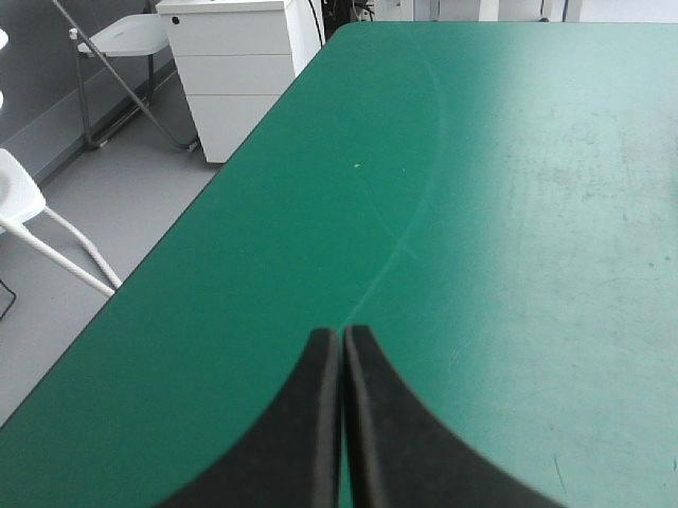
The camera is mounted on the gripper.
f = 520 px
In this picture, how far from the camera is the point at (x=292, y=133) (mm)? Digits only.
536
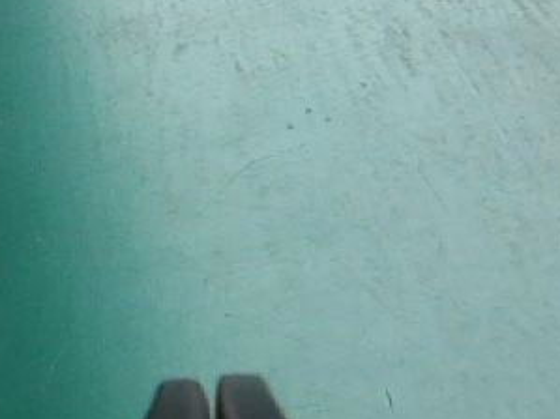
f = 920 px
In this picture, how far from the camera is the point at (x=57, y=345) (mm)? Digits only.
327
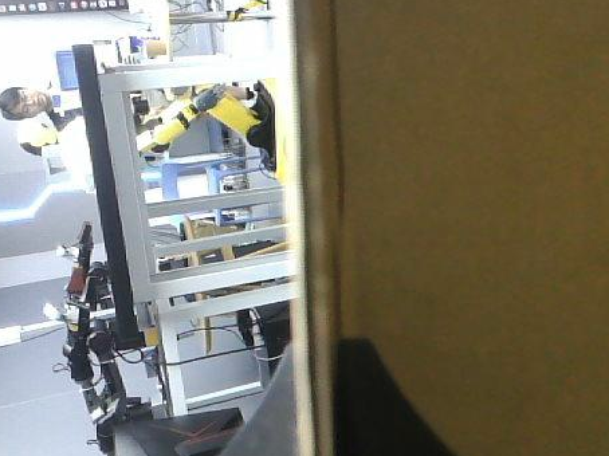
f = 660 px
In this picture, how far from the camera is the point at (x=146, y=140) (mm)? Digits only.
3414
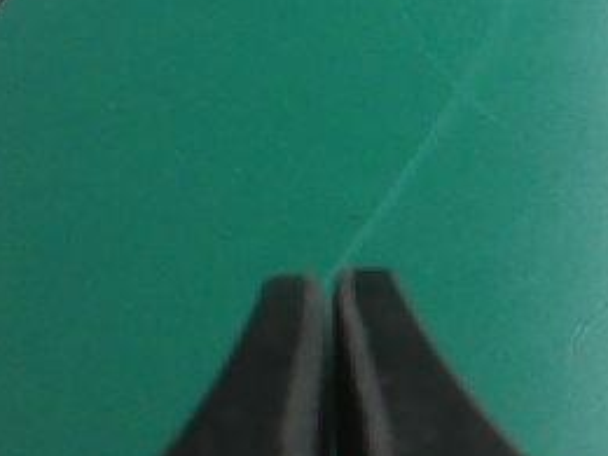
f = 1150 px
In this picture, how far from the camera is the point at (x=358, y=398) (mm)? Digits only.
93
